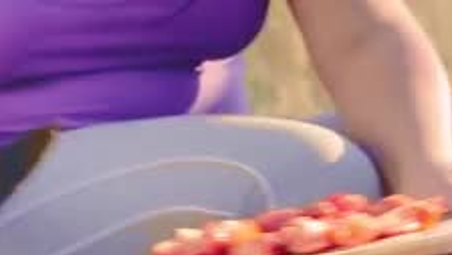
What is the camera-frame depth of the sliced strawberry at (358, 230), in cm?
227.7
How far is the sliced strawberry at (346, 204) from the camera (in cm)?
241.2
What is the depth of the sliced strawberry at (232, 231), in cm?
230.3
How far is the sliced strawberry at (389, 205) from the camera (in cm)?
244.7
